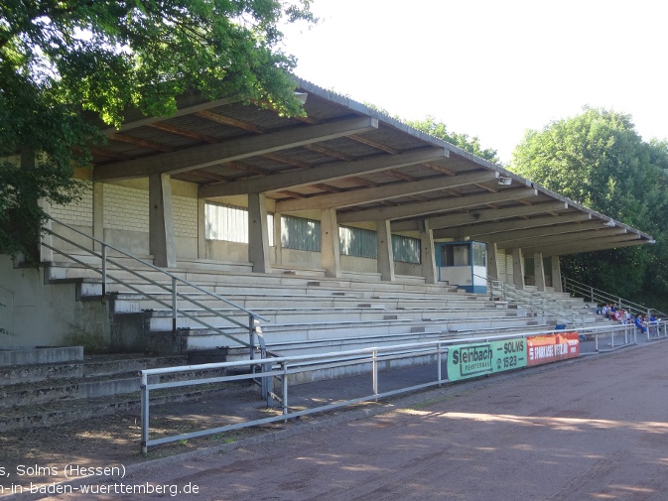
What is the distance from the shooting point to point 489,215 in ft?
102

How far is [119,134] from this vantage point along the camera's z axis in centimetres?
1579

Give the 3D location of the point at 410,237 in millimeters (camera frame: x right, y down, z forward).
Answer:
(4003, -679, 36236)

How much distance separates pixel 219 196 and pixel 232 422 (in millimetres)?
13838

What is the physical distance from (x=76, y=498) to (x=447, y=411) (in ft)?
21.9

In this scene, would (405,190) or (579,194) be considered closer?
(405,190)

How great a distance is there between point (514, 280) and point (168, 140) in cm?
3206

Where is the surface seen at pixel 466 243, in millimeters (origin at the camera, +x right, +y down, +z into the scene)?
(6632, -351, 34818)

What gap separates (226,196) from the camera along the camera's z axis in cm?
2293

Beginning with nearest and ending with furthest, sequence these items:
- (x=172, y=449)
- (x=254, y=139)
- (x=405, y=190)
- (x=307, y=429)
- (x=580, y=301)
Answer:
(x=172, y=449) < (x=307, y=429) < (x=254, y=139) < (x=405, y=190) < (x=580, y=301)

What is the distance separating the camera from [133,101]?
1159cm

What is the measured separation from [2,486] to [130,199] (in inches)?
551

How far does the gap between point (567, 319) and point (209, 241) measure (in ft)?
67.0

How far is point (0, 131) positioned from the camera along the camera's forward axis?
9.74 metres

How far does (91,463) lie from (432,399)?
6.92 m

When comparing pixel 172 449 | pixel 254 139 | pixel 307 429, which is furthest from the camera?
pixel 254 139

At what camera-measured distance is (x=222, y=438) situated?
845cm

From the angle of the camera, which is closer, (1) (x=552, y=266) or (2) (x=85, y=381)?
(2) (x=85, y=381)

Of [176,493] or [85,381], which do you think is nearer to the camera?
[176,493]

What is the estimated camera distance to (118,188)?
1902cm

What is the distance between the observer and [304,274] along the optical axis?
25.1m

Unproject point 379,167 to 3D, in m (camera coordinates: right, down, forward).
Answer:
(1.30, -2.37, 19.63)

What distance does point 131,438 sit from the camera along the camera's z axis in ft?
27.0
